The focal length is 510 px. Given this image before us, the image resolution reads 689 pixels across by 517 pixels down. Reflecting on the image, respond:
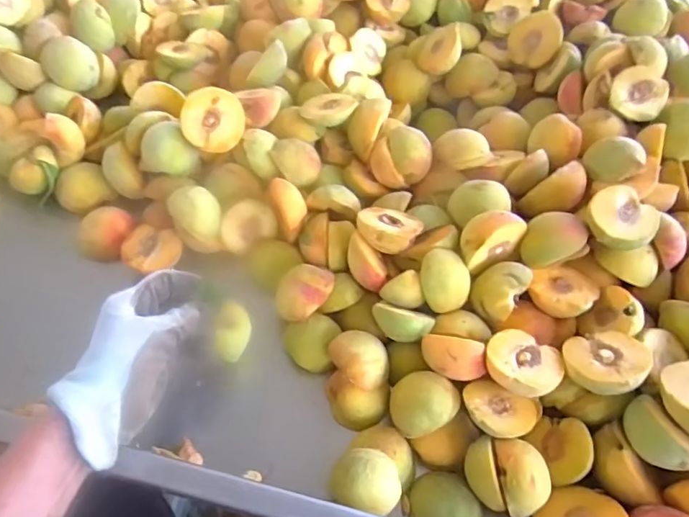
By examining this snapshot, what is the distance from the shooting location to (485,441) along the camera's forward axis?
41.2cm

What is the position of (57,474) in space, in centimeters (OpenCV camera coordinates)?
(-17.8, 13.4, 31.3)

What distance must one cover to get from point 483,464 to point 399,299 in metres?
0.15

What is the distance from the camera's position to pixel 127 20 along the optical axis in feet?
2.28

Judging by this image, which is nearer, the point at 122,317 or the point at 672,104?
the point at 122,317

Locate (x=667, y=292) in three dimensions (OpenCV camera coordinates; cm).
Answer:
(31.4, 3.3, 50.2)

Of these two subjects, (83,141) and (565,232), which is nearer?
(565,232)

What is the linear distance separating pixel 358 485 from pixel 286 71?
47.6cm

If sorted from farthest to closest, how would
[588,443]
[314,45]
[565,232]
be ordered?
[314,45]
[565,232]
[588,443]

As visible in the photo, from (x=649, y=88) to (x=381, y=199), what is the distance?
1.026 ft

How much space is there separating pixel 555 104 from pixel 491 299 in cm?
31.2

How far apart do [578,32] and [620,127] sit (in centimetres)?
24.0

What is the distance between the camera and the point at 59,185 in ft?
1.85

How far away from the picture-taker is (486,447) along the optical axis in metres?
0.41

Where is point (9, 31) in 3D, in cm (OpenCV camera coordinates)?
(-42.1, -28.5, 64.3)

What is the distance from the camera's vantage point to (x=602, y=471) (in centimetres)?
40.9

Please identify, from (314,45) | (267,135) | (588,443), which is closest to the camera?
(588,443)

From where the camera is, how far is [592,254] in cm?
49.9

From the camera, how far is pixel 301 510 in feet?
1.21

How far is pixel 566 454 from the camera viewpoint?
0.42m

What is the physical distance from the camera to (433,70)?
68.0 centimetres

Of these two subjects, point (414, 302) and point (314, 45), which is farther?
point (314, 45)

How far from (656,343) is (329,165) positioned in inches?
14.02
